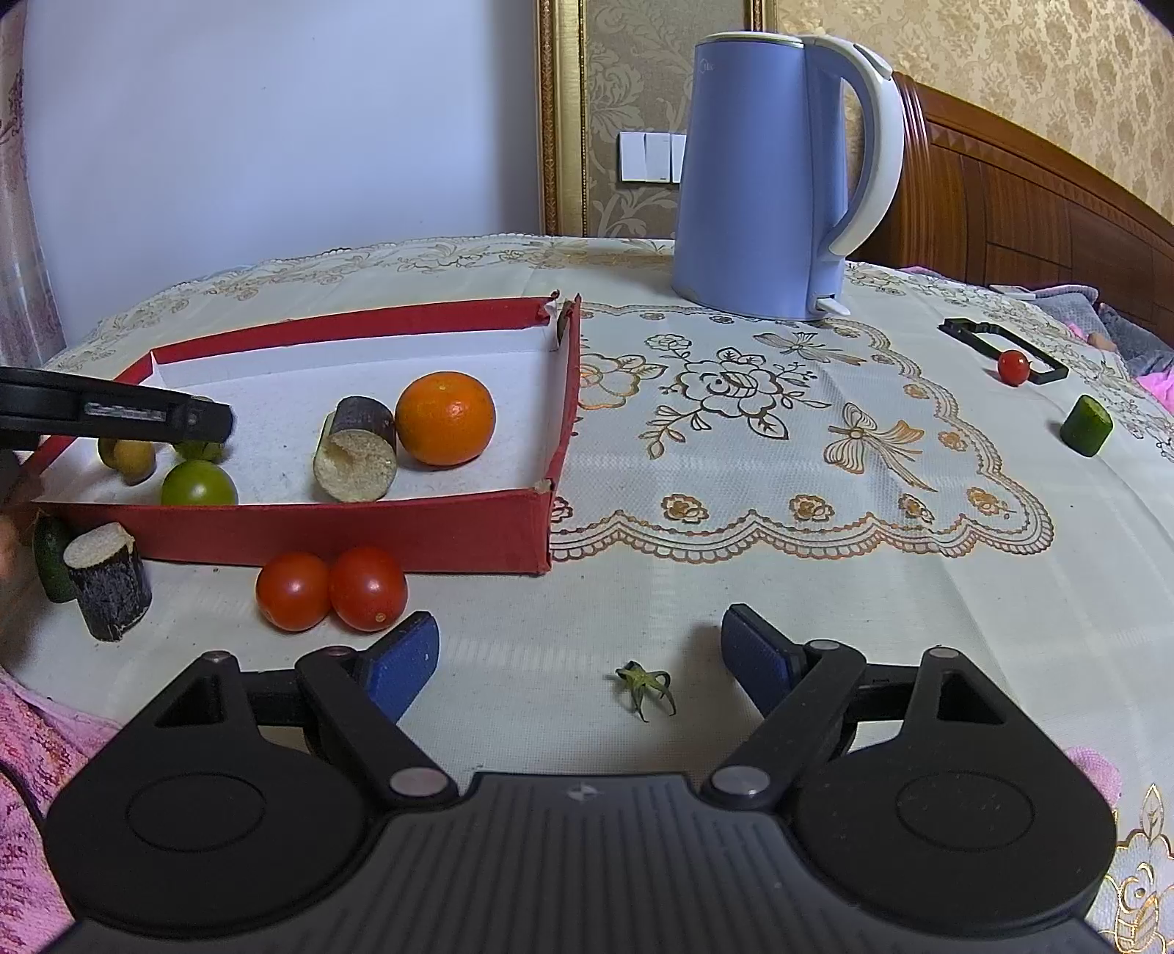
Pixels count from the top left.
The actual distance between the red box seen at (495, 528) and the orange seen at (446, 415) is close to 2.7 inches.
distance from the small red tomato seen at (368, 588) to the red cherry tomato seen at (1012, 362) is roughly 16.9 inches
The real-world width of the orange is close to 1.7 inches.
